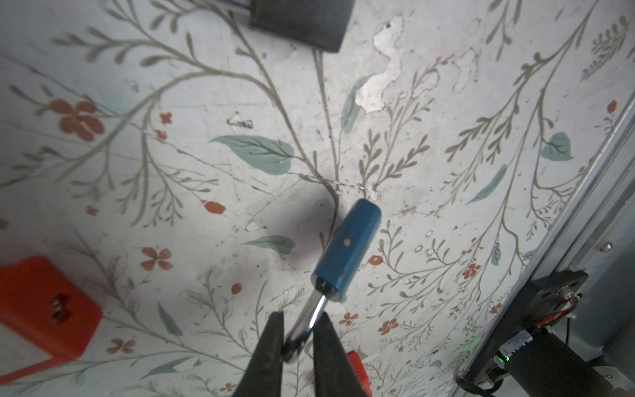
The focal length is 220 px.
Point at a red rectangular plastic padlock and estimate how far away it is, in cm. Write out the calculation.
Pixel: (49, 317)
Endpoints: (51, 263), (51, 367)
Size in pixels = 367 − 263 = 104 px
Physical size ≈ 3.9 cm
Distance from the camera = focal length × physical size ÷ size in pixels = 220 × 3.9 ÷ 104 = 8.2 cm
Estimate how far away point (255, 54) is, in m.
0.073
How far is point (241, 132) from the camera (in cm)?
8.4
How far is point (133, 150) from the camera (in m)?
0.078
